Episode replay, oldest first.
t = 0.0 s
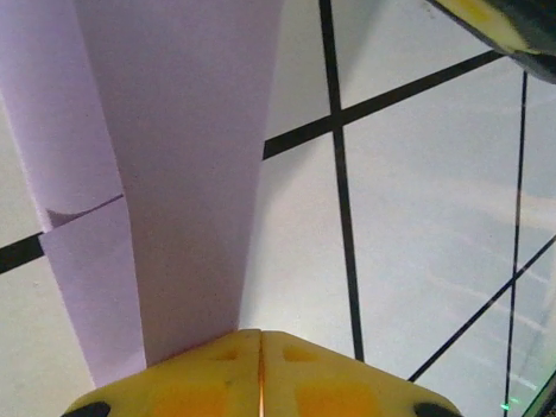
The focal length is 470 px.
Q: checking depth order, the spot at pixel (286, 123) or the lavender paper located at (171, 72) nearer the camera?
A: the lavender paper located at (171, 72)
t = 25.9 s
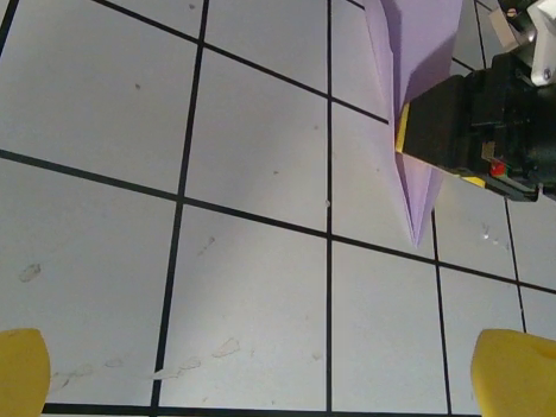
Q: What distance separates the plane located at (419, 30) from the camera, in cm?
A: 37.8 cm
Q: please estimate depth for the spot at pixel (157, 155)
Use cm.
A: 24.1 cm
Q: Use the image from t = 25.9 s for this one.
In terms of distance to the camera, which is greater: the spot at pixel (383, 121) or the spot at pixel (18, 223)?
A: the spot at pixel (383, 121)
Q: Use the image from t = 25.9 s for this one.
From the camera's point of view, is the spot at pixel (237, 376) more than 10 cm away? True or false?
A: true
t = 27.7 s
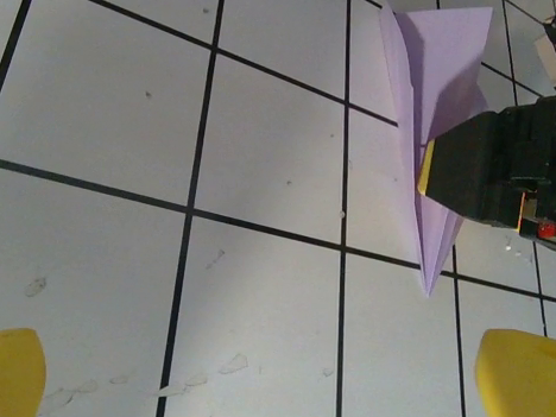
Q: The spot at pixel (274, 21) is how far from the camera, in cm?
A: 29.9 cm
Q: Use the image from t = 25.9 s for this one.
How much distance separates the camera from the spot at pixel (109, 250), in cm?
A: 21.5 cm
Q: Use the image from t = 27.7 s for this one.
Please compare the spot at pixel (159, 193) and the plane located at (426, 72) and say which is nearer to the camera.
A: the spot at pixel (159, 193)
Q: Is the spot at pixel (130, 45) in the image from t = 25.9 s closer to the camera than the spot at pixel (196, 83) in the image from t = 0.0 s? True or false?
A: false
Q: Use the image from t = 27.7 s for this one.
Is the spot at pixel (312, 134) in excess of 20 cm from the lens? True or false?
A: true
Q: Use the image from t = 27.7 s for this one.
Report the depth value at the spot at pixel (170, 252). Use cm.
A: 22.7 cm
